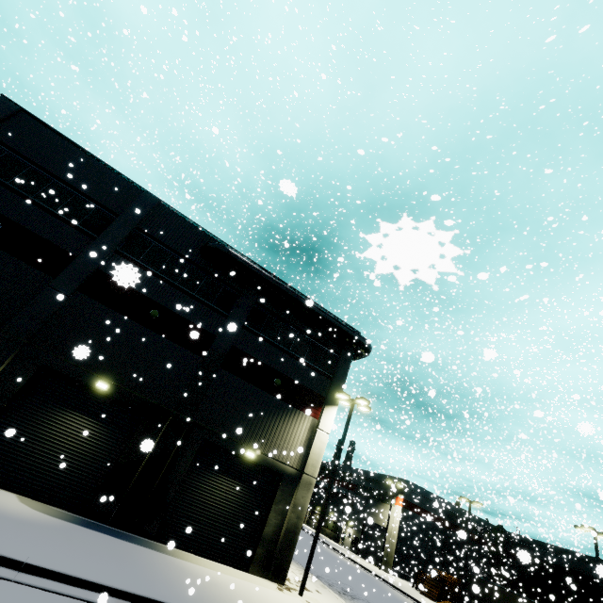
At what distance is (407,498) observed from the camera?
4203 centimetres

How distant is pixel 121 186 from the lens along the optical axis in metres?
17.6

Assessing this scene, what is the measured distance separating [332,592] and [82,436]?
644 inches

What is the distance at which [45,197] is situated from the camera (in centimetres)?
1562

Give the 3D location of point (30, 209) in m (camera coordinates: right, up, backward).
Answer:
(-13.49, 4.58, -15.02)

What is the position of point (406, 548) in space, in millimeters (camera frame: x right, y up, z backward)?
(13861, -32633, -39781)

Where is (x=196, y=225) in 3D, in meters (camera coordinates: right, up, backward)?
(-6.60, 4.77, -18.95)

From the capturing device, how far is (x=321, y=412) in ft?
62.3

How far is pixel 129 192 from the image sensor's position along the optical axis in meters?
17.7

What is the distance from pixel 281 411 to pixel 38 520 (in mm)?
10914

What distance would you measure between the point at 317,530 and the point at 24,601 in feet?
41.3

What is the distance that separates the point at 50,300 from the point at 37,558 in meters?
10.3

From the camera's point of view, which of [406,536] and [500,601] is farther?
[406,536]

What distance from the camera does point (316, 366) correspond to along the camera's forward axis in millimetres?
20141

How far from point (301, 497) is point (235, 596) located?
605cm

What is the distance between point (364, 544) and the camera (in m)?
43.5

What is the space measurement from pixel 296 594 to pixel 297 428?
7.39 m

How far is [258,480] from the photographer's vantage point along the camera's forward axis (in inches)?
645

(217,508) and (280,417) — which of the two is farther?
(280,417)

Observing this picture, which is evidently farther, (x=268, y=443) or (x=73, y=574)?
(x=268, y=443)

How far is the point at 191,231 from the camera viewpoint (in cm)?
1880

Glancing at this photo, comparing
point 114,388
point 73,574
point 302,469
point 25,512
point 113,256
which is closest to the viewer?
point 73,574

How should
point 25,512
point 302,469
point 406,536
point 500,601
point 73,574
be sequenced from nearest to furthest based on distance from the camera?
point 73,574 < point 25,512 < point 302,469 < point 500,601 < point 406,536
